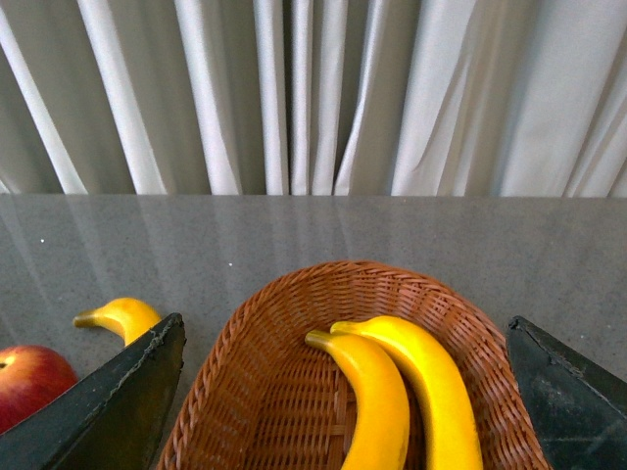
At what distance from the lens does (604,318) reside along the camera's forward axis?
422 millimetres

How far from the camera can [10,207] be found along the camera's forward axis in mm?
644

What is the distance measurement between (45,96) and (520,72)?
711 mm

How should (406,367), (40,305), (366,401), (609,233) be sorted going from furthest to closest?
(609,233)
(40,305)
(406,367)
(366,401)

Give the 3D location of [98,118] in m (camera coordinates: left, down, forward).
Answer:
(0.362, -0.204, 0.651)

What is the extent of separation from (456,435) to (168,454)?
0.619ft

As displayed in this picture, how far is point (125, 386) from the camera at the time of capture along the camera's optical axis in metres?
0.072

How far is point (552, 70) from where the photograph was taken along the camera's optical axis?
1.768 ft

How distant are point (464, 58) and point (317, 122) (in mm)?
221

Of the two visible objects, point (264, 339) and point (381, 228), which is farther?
point (381, 228)

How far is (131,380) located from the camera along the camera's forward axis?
0.242ft

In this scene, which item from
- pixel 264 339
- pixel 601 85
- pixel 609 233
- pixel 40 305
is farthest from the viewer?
pixel 609 233

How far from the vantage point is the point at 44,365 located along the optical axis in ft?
0.961

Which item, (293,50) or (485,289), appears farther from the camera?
(293,50)

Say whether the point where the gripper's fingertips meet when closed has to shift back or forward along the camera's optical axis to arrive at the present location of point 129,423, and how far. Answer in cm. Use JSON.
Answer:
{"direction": "back", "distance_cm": 2.6}

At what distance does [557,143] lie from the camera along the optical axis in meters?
0.594

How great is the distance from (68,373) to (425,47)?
54.3cm

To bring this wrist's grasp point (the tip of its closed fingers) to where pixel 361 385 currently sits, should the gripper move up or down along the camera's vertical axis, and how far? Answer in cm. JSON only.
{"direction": "down", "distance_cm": 9.0}

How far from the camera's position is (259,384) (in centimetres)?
33.4

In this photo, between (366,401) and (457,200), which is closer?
(366,401)

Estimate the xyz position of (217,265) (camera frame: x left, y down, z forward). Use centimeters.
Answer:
(12.4, 3.4, 50.9)

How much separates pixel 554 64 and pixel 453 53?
0.496 ft

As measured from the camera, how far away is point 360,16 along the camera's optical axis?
51.9 cm

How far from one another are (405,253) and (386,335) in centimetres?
21.0

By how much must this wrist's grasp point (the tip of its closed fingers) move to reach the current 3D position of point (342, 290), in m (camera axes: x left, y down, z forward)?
(-0.021, 0.029, 0.297)

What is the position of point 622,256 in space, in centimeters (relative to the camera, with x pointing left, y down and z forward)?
(-41.8, 2.2, 52.2)

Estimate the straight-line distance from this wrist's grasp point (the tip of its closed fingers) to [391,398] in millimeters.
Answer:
214
